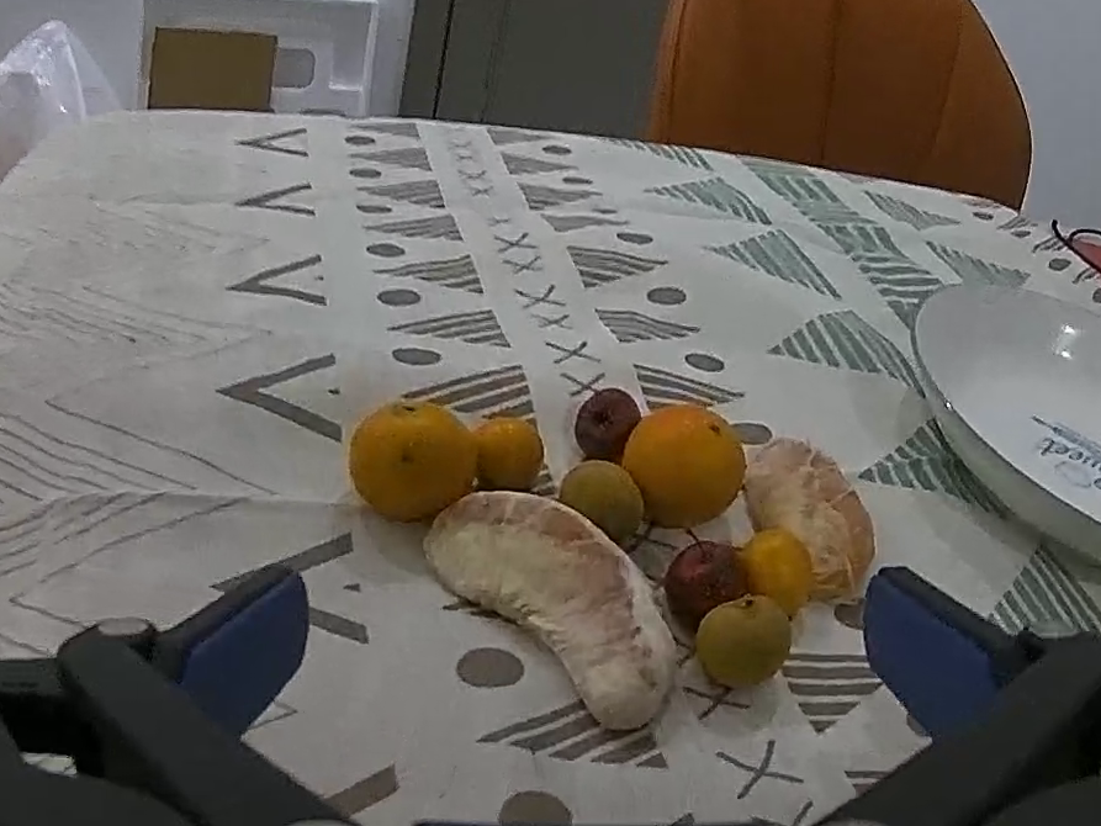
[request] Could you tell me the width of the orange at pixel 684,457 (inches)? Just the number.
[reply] 1.4
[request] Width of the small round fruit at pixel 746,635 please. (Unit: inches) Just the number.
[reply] 1.1
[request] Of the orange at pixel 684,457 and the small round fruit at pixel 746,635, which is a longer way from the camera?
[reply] orange
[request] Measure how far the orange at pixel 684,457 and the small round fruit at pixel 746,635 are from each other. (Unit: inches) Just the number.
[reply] 2.6
